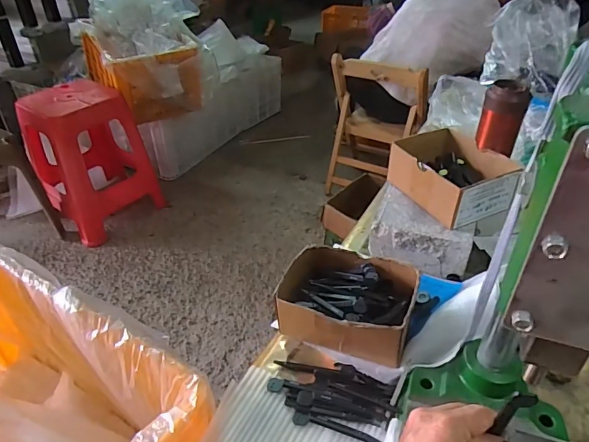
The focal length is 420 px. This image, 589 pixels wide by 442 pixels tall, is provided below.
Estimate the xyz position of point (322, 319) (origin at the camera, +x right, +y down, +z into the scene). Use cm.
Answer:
(3.3, 11.7, 50.6)

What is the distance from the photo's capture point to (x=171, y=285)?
137.9 centimetres

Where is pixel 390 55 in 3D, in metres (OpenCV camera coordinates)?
(0.347, -0.599, 1.552)

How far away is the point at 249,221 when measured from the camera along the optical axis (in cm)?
161.2

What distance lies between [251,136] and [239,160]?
0.751 feet

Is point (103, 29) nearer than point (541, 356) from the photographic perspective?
No

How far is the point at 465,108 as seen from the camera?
105.1 centimetres

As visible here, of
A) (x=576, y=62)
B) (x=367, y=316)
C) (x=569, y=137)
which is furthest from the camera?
(x=367, y=316)

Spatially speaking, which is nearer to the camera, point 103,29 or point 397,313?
point 397,313

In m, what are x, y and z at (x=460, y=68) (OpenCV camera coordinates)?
(0.556, -0.511, 1.438)

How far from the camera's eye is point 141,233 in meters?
1.641

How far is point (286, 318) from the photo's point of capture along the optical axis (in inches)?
21.36

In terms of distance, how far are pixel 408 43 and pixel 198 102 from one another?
815mm

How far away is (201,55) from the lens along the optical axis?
1588mm

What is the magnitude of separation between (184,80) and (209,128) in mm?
385

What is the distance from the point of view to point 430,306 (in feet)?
1.915

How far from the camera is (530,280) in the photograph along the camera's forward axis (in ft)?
0.780

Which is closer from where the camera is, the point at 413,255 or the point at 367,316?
the point at 367,316

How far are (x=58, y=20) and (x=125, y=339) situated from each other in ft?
7.128

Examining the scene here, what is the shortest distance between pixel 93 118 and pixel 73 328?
109.2 cm

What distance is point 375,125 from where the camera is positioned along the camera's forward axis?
5.490 ft

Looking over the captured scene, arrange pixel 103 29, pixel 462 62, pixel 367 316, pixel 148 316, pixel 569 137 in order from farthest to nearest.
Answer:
pixel 103 29, pixel 462 62, pixel 148 316, pixel 367 316, pixel 569 137

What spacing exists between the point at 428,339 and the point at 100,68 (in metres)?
1.674
